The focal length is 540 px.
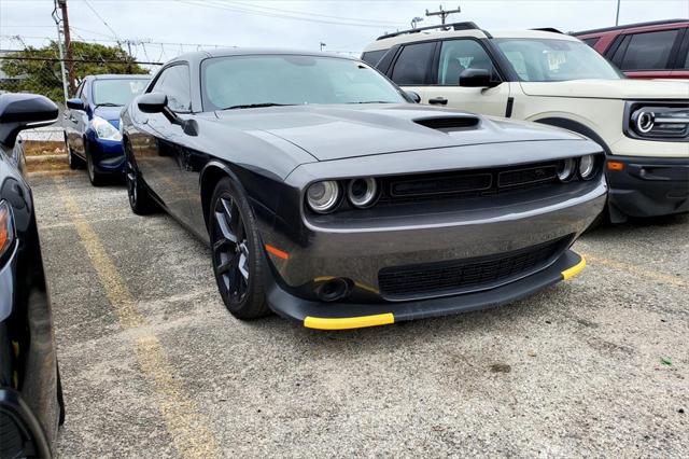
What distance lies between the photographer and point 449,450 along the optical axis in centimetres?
178

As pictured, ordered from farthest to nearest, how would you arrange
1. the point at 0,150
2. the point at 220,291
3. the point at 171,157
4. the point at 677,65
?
the point at 677,65, the point at 171,157, the point at 220,291, the point at 0,150

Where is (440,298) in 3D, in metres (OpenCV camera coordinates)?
(0.42, 0.31, 2.38)

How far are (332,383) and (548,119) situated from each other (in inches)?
123

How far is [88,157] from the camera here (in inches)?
270

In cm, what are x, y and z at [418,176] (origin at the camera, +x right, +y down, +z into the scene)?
(30, -22, 219)

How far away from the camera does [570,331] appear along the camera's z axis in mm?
2600

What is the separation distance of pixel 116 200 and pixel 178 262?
8.85 feet

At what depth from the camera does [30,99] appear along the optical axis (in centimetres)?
227

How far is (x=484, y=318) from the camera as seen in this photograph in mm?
2719

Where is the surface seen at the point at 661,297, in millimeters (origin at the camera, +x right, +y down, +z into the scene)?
(1757, 379, 2998)

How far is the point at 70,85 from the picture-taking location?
14.2 meters

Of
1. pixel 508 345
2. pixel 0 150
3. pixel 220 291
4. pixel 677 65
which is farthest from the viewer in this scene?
pixel 677 65

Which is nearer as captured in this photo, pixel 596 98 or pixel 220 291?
pixel 220 291

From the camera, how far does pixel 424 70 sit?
5.72 metres

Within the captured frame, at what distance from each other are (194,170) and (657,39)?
579 centimetres

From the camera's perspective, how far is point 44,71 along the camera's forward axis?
26.5 m

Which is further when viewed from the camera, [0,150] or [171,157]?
[171,157]

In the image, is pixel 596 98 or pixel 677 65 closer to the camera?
pixel 596 98

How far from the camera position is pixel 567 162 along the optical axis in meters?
2.71

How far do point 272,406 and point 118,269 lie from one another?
2.05 m

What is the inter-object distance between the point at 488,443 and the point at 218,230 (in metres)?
1.75

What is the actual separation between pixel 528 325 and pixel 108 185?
19.6ft
